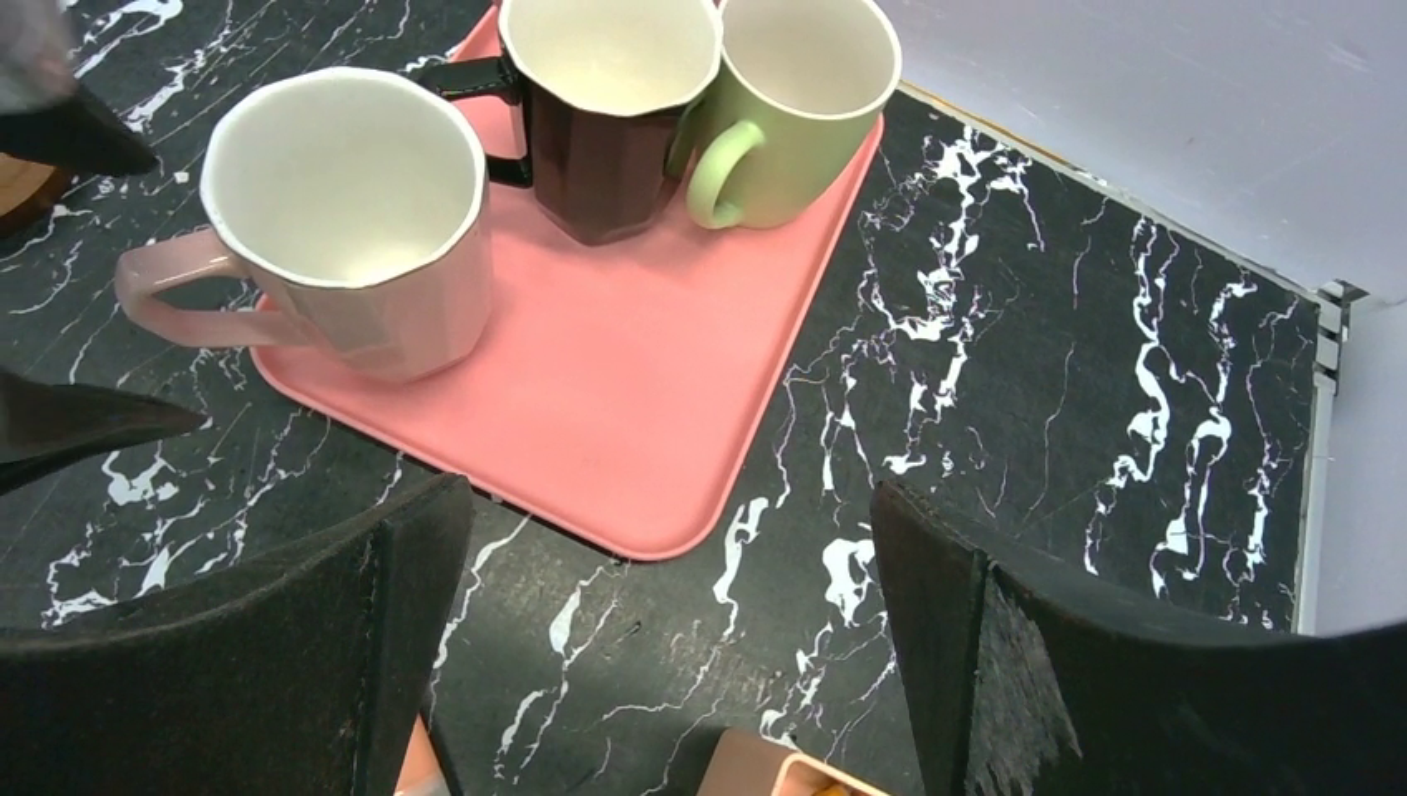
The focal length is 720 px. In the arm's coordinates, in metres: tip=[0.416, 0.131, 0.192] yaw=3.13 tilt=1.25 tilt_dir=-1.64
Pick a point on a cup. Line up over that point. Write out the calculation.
Cup: at (344, 178)
Spot straight below the gripper: (610, 592)
Offset right in the picture ≈ -0.100 m
Offset up in the picture ≈ 0.121 m
Picture right, in the arm's axes = (cos(yaw), sin(yaw)) = (cos(3.13), sin(3.13)) = (-1.000, 0.012)
Picture up, in the arm's axes = (-sin(yaw), cos(yaw)) = (-0.012, -1.000)
Move = offset right × picture right + offset up × picture up = -0.100 × (-1.000, 0.012) + 0.121 × (-0.012, -1.000) = (0.099, -0.122) m
Target = tip + move = (0.416, 0.131) + (0.099, -0.122) = (0.515, 0.009) m
Distance to move = √(0.099² + (-0.122)²) = 0.157 m
Lined up already (within 0.02 m)? 0.157 ≥ 0.02, so no
